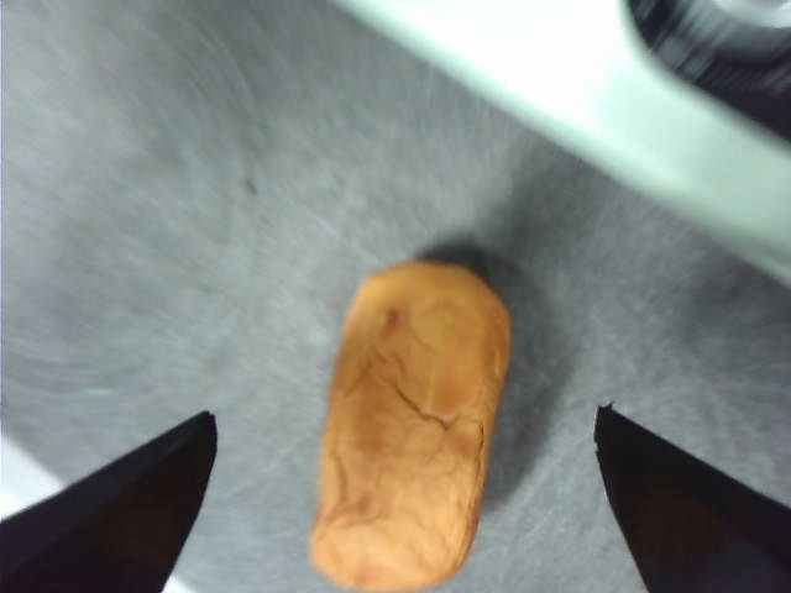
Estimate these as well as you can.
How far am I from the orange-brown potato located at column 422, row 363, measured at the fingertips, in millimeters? 19 mm in a straight line.
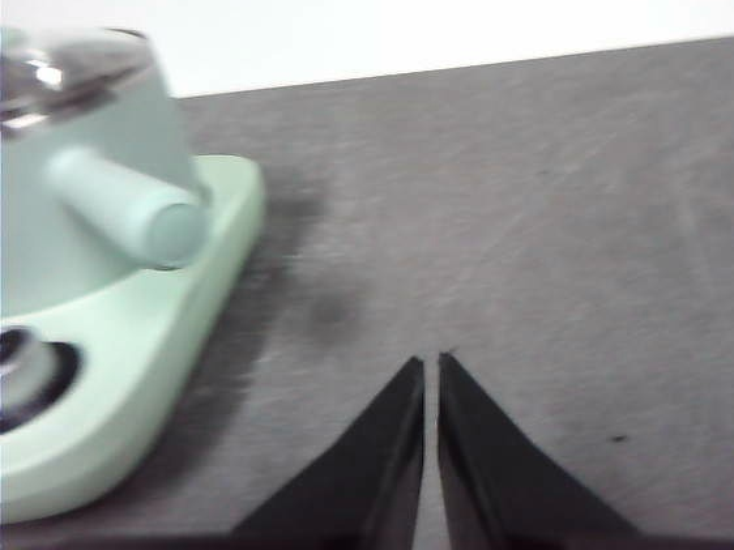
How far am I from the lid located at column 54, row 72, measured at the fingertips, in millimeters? 249 mm in a straight line.
